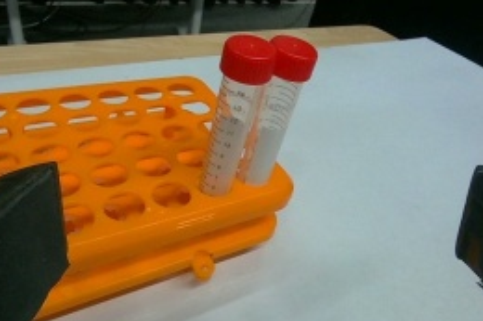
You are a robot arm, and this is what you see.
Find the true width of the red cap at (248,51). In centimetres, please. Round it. 2
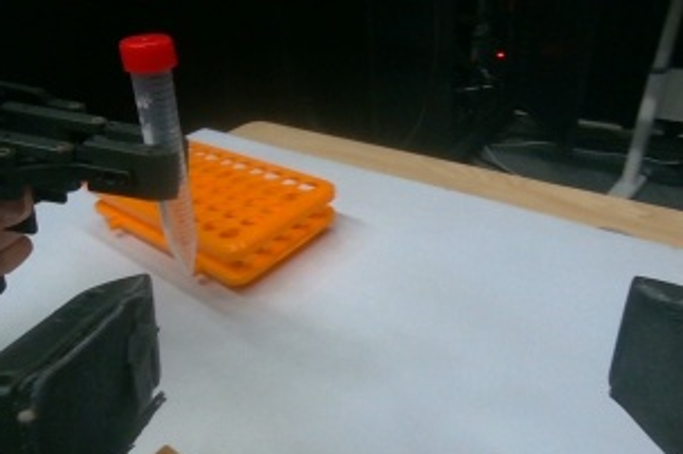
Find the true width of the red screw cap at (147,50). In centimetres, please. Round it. 2
